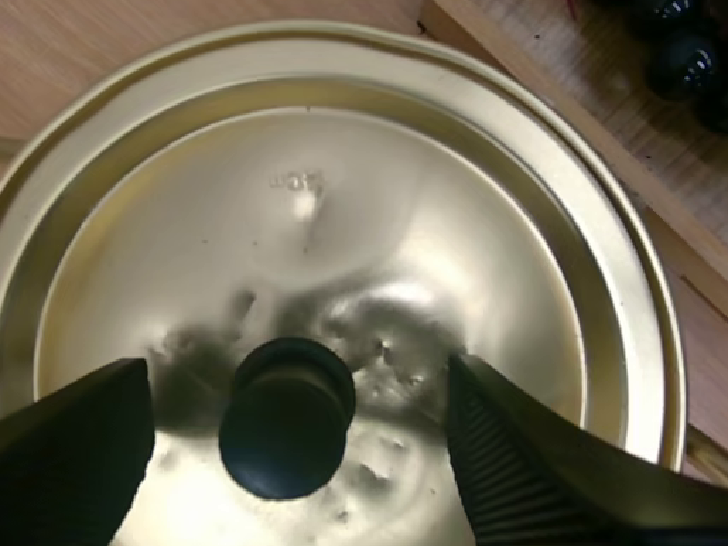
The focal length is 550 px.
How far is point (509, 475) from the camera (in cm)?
8.9
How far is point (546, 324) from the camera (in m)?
0.132
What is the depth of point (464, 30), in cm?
17.3
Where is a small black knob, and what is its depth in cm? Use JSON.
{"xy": [287, 417], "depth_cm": 10.6}
